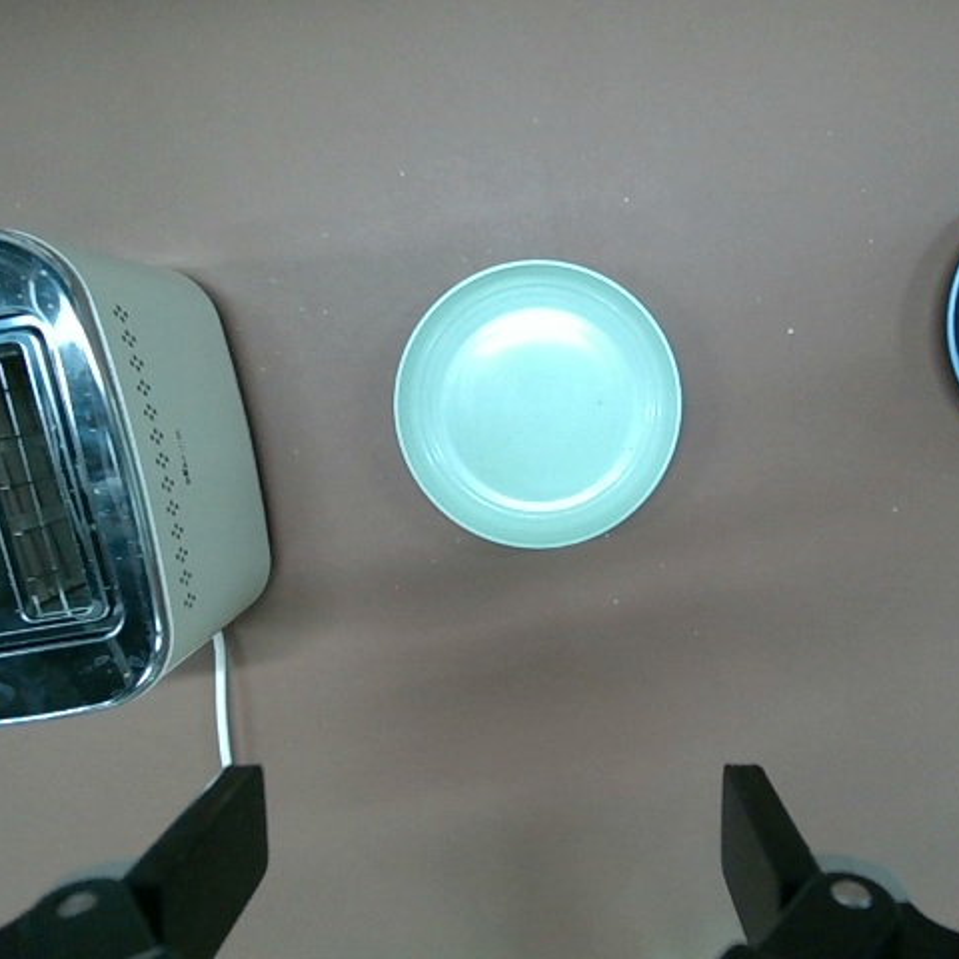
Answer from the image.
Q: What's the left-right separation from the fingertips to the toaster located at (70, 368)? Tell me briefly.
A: Should be 222 millimetres to the left.
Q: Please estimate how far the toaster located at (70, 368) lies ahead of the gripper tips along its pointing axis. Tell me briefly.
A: Approx. 220 millimetres.
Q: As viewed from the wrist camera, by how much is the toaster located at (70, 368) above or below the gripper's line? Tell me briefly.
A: Roughly 102 millimetres up.
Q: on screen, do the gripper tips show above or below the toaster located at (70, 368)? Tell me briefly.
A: In the image, the gripper tips are below the toaster located at (70, 368).
